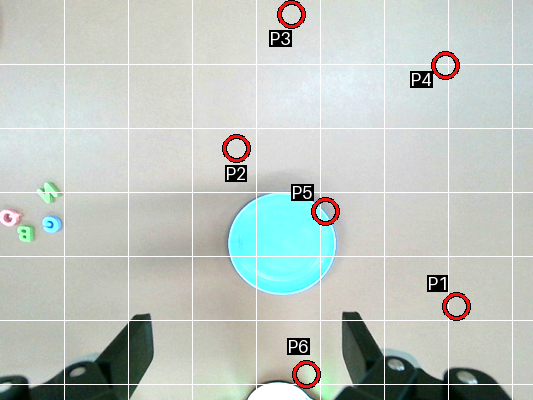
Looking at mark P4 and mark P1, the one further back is mark P1.
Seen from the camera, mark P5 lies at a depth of 0.605 m.
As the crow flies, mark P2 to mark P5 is 0.203 m.
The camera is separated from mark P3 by 0.535 m.
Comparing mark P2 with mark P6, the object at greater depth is mark P6.
